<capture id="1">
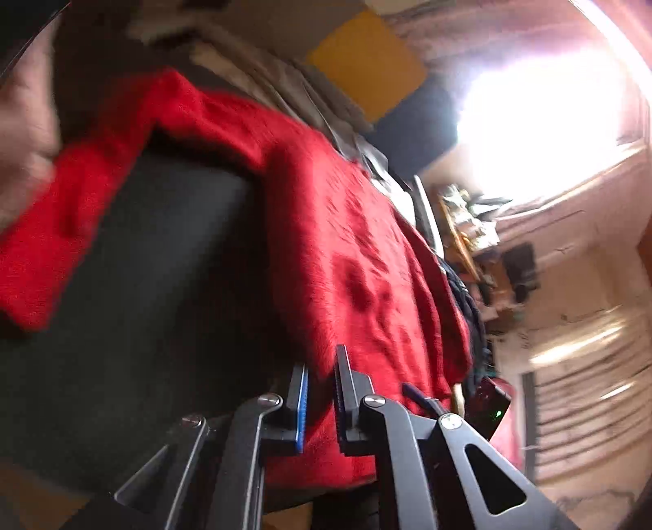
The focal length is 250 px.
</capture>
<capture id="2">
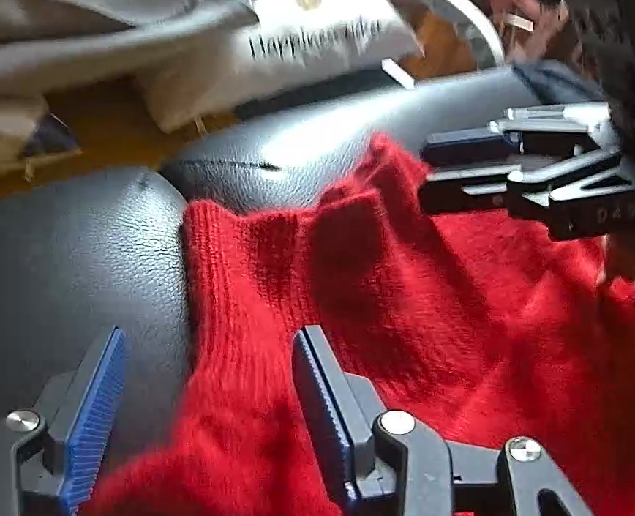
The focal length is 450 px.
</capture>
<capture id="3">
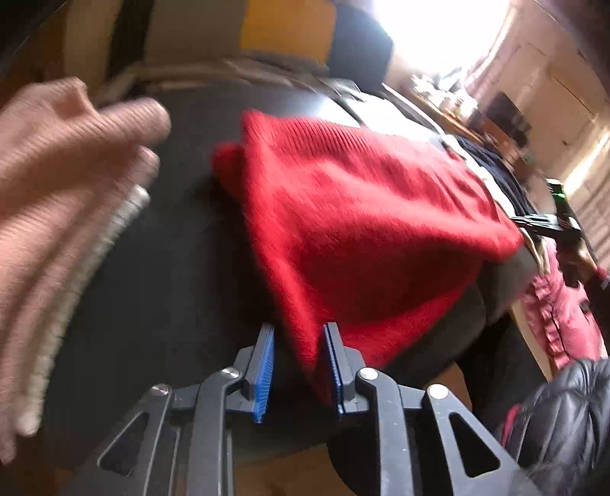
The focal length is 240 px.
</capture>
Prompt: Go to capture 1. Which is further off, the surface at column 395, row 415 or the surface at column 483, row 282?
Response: surface at column 483, row 282

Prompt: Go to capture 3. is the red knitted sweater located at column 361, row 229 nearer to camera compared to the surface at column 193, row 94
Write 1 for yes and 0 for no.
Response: 1

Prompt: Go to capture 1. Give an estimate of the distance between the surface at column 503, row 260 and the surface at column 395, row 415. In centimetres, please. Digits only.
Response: 267.4

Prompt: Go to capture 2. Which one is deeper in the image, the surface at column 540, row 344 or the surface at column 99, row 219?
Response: surface at column 540, row 344

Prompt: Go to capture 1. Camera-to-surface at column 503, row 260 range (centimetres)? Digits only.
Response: 203.3

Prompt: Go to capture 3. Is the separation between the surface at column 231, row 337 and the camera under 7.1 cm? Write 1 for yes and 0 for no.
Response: 0

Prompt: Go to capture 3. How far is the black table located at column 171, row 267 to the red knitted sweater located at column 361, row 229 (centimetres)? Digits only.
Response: 14.4

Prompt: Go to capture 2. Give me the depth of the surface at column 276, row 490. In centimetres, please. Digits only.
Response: 12.8

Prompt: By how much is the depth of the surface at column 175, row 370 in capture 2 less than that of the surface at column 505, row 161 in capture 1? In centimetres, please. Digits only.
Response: 101.0

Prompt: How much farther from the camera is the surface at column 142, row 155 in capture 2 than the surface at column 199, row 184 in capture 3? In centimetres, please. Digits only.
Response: 19.8

